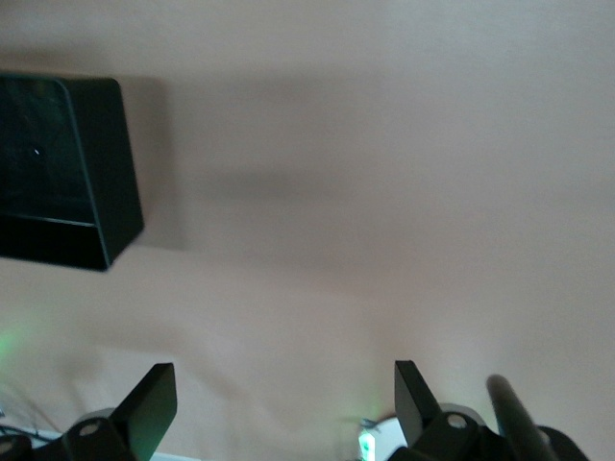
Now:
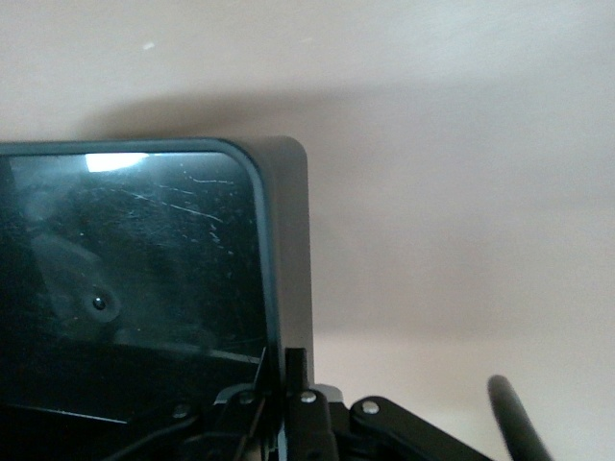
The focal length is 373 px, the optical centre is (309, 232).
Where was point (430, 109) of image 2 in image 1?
[339, 38]
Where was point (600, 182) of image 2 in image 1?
[465, 120]
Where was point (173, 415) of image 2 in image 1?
on the gripper
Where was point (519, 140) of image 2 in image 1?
[405, 75]
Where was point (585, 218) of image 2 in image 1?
[453, 149]
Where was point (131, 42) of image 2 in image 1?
out of view
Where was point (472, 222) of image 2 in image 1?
[366, 139]
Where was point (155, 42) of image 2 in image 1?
out of view
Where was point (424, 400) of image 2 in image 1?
[323, 288]
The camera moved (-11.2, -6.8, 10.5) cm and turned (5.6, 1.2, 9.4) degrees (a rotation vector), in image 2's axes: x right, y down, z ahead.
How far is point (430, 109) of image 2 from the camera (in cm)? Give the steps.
Same point in image 1: (339, 38)
Lens distortion: small
With the camera's turn undone = (339, 38) rotated by (-5.6, -1.2, -9.4) degrees = (302, 81)
Disparity in x = 302 - 430 = -128 px
Pixels from centre = 302 - 309 = -7 px
Depth = (focal length * move right - pixels from centre * move ahead) / disparity = (373 * (-11.2) - (-7) * 10.5) / (-128) = (-4177.6 - (-73.5)) / (-128) = -4104.1 / (-128) = 32.1 cm
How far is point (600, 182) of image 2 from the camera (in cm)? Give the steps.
Same point in image 1: (465, 120)
Lens distortion: small
With the camera's turn undone = (465, 120) rotated by (-5.6, -1.2, -9.4) degrees = (435, 137)
Disparity in x = 435 - 600 = -165 px
Pixels from centre = 435 - 309 = 126 px
Depth = (focal length * move right - pixels from centre * move ahead) / disparity = (373 * (-11.2) - 126 * 10.5) / (-165) = (-4177.6 - 1323) / (-165) = -5500.6 / (-165) = 33.3 cm
